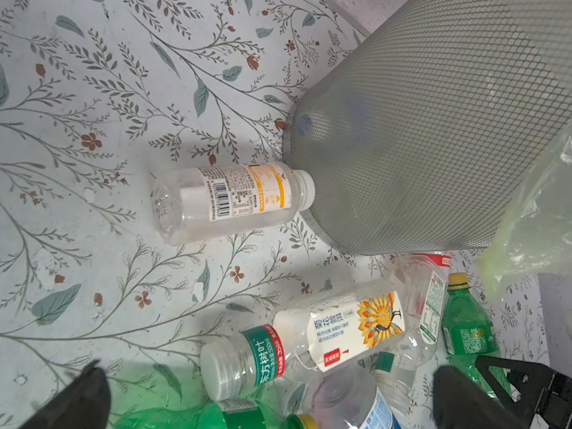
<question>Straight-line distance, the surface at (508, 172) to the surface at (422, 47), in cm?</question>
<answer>10.4 cm.</answer>
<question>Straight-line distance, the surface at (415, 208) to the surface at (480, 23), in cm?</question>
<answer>13.5 cm.</answer>
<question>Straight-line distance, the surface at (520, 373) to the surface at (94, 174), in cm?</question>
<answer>48.4 cm.</answer>
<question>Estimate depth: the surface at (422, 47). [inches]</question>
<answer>9.8 in.</answer>
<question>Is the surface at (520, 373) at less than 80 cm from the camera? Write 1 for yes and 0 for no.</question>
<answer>1</answer>
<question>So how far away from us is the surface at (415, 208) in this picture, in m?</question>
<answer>0.290 m.</answer>
